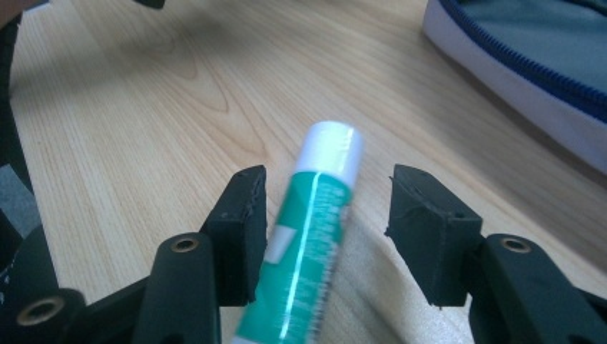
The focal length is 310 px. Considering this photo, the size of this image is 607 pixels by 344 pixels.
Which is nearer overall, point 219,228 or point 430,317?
point 219,228

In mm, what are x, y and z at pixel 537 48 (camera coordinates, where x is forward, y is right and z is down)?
(161, 123, -65)

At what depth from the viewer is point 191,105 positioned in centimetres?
17.5

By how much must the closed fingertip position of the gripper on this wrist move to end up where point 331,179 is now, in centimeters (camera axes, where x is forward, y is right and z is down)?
(0.4, 0.2, -0.6)

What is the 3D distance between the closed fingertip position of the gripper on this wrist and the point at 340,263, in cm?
2.7

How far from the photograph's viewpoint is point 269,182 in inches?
5.52

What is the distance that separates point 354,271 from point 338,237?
0.049 ft

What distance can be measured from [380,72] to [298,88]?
0.05 m

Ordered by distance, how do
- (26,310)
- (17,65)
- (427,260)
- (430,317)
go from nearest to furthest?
(26,310) → (427,260) → (430,317) → (17,65)

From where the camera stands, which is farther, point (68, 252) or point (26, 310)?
point (68, 252)

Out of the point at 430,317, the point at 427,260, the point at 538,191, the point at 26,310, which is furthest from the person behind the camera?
the point at 538,191

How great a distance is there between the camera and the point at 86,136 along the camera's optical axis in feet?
0.55

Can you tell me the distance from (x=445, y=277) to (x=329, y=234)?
0.141 feet

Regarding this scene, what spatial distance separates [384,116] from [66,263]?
0.16m

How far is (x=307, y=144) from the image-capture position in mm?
130

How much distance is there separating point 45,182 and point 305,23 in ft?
0.58

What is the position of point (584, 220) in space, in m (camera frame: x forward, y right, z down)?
(0.118, 0.108, 0.018)

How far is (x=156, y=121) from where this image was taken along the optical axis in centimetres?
17.0

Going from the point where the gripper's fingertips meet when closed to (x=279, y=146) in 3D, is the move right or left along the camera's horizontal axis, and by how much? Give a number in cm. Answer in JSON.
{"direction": "left", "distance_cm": 2.0}

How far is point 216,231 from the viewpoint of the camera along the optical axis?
0.07 meters

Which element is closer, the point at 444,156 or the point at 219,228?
the point at 219,228

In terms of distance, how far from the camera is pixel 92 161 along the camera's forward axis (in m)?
0.16

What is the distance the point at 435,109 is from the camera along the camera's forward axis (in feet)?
0.51

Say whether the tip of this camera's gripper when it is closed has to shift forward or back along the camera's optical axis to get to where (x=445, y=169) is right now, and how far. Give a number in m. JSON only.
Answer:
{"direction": "forward", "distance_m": 0.024}

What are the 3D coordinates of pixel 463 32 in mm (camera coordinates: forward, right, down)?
(132, 69, -60)

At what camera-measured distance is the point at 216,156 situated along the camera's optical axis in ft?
0.50

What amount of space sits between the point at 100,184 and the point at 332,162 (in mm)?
112
